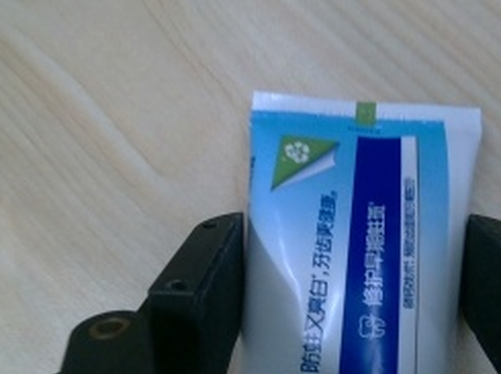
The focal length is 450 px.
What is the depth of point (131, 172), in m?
0.119
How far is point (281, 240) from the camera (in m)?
0.097
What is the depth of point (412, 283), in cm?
9.7
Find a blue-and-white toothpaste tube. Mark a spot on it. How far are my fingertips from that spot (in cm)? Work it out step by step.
Where the fingertips would meet: at (344, 246), depth ≈ 11.2 cm
Blue-and-white toothpaste tube: at (362, 166), depth ≈ 10.4 cm
Forward = object depth - fingertip depth = 10.4 - 11.2 = -0.8 cm
Right of the fingertips ≈ 0.4 cm
Down from the fingertips ≈ -1.9 cm
Distance = √(forward² + right² + down²) = √((-0.8)² + 0.4² + (-1.9)²) = 2.1 cm
